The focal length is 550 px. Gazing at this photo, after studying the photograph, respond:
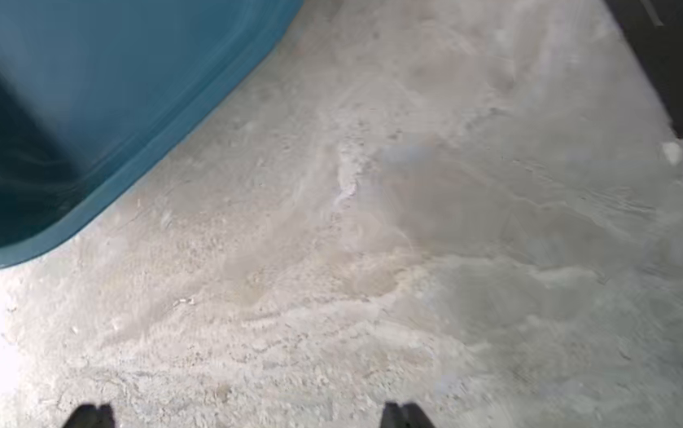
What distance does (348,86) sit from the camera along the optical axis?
221 millimetres

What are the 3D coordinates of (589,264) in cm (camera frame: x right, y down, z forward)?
(9.7, 1.6, 25.1)

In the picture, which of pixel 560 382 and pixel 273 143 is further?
pixel 560 382

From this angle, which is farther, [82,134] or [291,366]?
[291,366]

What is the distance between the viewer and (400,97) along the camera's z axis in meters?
0.23

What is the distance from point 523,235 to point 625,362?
6.4 cm

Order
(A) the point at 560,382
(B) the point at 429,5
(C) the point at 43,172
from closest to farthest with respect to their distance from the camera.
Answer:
(C) the point at 43,172 < (B) the point at 429,5 < (A) the point at 560,382

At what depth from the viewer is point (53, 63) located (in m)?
0.19

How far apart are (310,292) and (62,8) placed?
0.475ft

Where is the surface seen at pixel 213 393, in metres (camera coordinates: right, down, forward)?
(-0.053, 0.066, 0.227)

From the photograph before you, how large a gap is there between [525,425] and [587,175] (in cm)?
9.7

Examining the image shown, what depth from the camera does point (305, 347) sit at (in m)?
0.23

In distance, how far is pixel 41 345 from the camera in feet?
0.69

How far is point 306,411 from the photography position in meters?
0.24

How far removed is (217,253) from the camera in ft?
0.72

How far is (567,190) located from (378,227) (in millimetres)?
78

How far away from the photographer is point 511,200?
0.24 m

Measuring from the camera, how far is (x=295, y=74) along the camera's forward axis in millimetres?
216

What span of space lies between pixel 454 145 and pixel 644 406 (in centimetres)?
12.5

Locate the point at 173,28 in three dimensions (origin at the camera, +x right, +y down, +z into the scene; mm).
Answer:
(-66, -68, 202)

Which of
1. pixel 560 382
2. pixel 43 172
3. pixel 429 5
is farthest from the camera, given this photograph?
pixel 560 382

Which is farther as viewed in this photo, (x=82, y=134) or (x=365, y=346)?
(x=365, y=346)

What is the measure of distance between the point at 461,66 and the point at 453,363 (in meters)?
0.11
